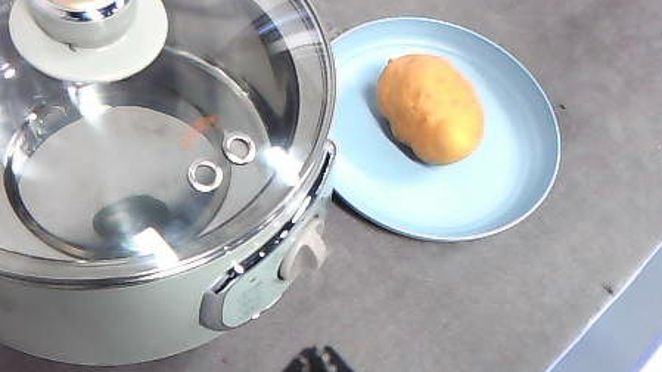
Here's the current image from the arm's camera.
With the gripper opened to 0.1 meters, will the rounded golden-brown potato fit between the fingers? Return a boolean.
true
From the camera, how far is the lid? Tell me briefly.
Estimated at 0.307 meters.
